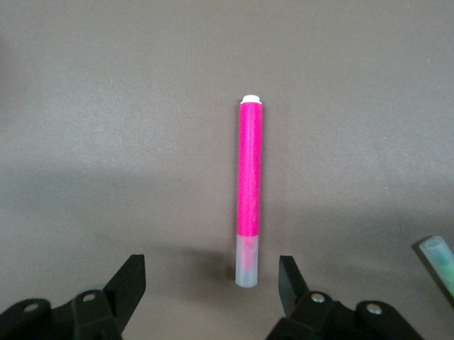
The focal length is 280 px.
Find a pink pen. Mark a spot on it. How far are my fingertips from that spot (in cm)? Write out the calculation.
Where the fingertips would meet: at (211, 276), depth ≈ 16.4 cm
Pink pen: at (248, 193), depth ≈ 18.8 cm
Ahead = object depth - fingertip depth = 18.8 - 16.4 = 2.4 cm
Right of the fingertips ≈ 2.4 cm
Down from the fingertips ≈ -4.9 cm
Total distance = √(ahead² + right² + down²) = √(2.4² + 2.4² + (-4.9)²) = 6.0 cm
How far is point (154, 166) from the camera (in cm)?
20.3
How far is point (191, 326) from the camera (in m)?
0.201
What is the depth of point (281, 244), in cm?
19.6
